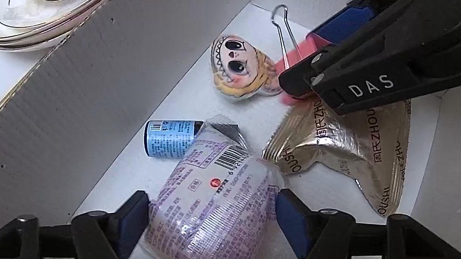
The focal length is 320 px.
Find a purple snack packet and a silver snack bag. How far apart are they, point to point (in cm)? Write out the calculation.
Purple snack packet: pixel (216, 212), depth ≈ 13.3 cm
Silver snack bag: pixel (346, 152), depth ≈ 18.5 cm
Gap in the image plane ≈ 8.2 cm
Depth gap = 18.5 - 13.3 = 5.2 cm
Straight-line distance = sqrt(gap in the image plane^2 + depth gap^2) = sqrt(8.2^2 + 5.2^2) = 9.7 cm
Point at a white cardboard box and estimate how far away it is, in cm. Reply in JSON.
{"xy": [113, 74], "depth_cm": 18.1}
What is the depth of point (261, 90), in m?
0.236
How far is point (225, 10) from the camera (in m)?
0.259
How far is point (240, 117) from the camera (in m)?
0.236
